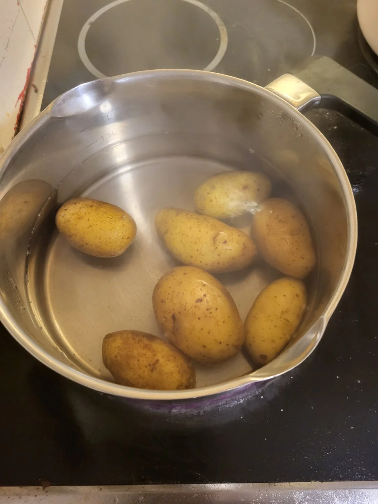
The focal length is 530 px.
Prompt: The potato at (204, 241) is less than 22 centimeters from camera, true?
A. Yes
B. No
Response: B

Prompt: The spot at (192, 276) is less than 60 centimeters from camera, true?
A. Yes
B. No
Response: A

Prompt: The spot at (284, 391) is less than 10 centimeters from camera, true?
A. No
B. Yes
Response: A

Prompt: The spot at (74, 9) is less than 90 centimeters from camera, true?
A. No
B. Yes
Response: B

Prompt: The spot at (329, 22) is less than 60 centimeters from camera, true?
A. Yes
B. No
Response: A

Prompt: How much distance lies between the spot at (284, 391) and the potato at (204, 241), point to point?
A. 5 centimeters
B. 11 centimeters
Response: B

